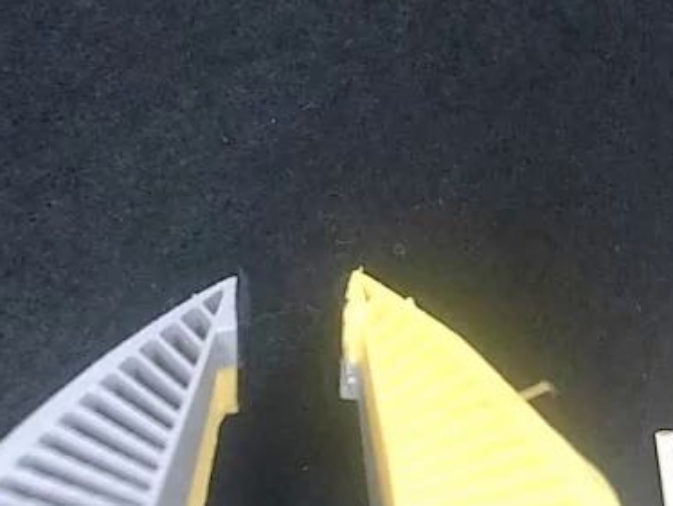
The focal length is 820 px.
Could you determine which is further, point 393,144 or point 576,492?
point 393,144

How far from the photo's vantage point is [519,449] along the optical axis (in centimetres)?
9.8

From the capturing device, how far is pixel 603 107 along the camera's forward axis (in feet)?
0.667

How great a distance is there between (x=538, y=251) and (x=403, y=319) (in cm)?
7.7

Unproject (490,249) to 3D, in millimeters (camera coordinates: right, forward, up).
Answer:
(36, 190, 1)

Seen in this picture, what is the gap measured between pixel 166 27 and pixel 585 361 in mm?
123

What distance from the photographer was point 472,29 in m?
0.192

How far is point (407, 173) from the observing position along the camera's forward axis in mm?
185

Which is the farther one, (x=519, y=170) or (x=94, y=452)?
(x=519, y=170)

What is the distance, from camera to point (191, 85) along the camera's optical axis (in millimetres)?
170

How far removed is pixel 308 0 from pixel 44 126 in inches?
2.49

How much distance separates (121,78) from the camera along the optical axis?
16.6 centimetres

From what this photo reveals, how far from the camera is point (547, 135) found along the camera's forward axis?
197 mm

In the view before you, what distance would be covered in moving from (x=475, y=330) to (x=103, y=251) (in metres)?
0.084

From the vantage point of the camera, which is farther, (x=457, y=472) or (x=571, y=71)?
(x=571, y=71)

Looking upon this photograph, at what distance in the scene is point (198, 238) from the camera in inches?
6.65

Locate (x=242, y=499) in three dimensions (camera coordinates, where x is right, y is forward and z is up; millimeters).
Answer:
(-19, 170, -49)

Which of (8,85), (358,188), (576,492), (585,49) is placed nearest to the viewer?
(576,492)

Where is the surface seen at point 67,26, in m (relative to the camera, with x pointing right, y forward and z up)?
(-0.055, 0.163, 0.046)

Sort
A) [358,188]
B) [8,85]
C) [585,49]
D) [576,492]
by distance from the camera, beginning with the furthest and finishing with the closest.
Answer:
[585,49]
[358,188]
[8,85]
[576,492]

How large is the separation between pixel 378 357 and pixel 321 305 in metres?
0.057

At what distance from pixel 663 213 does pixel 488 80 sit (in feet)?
0.188

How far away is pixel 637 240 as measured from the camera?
0.671ft
